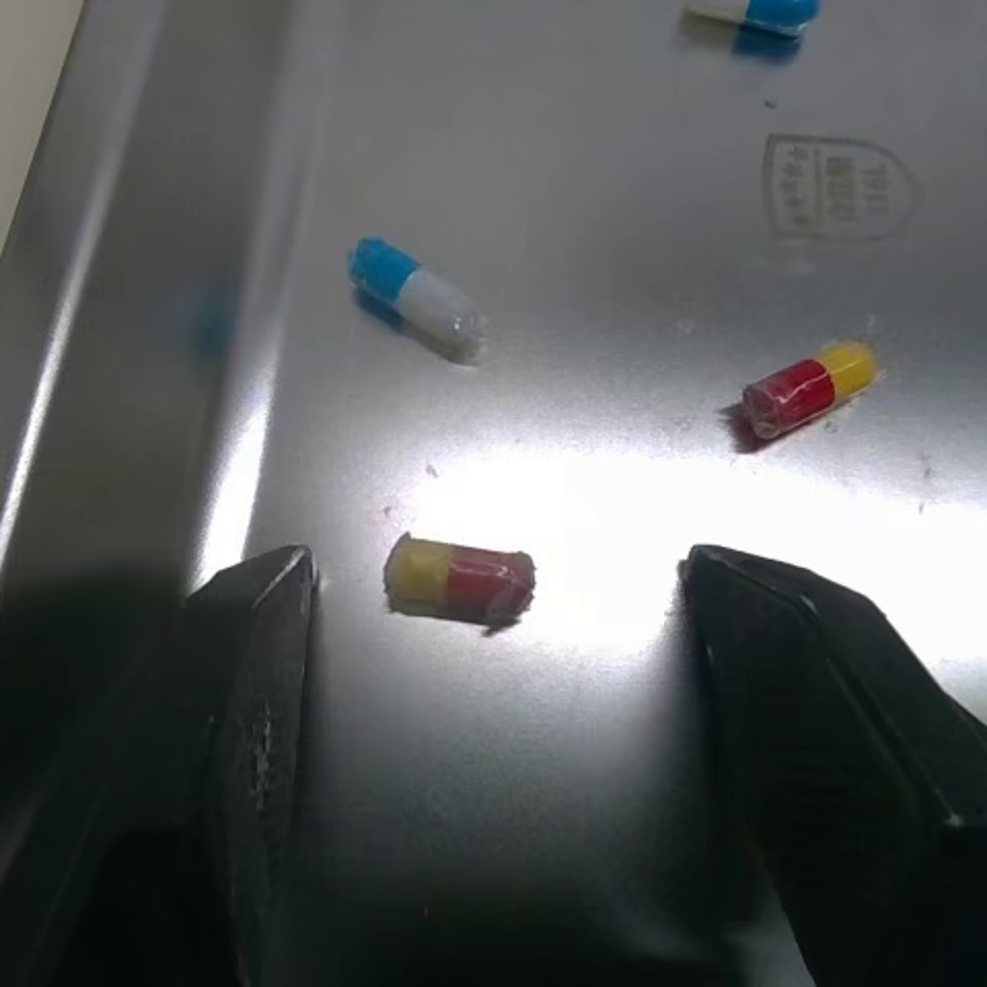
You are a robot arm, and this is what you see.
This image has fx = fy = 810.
In a left-to-right mirrored copy of this picture, which half holds the red-yellow capsule at pixel <794, 395>: left or right? Return JSON.

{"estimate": "left"}

Suppose this picture is shown in a mirrored, selfie-style preview. Does the blue-white capsule at pixel <387, 276> appear on the right or left side of the red-yellow capsule at pixel <794, 395>? Return JSON.

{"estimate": "right"}

